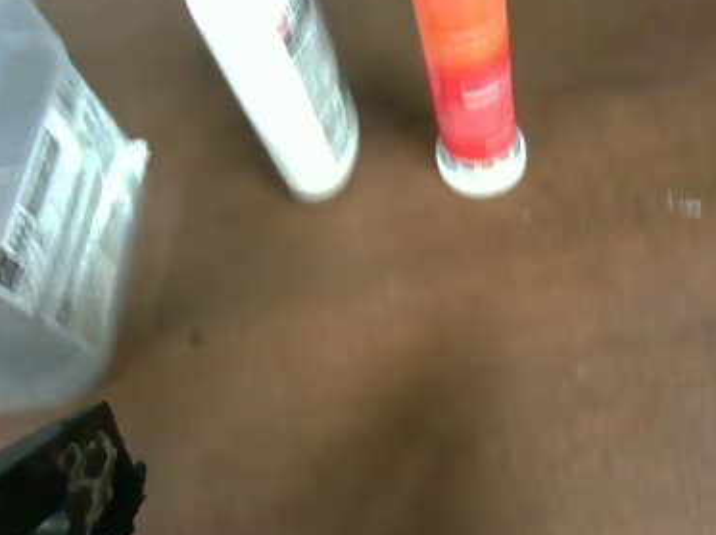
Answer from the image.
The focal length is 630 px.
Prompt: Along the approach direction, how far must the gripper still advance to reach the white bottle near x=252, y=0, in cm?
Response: 11.2

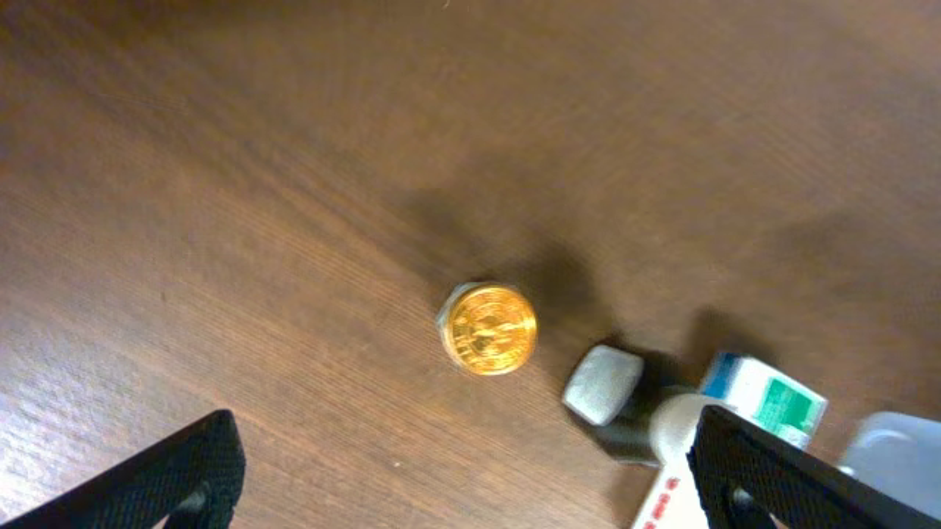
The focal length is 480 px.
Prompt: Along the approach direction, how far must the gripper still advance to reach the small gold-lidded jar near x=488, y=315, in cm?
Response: 10.8

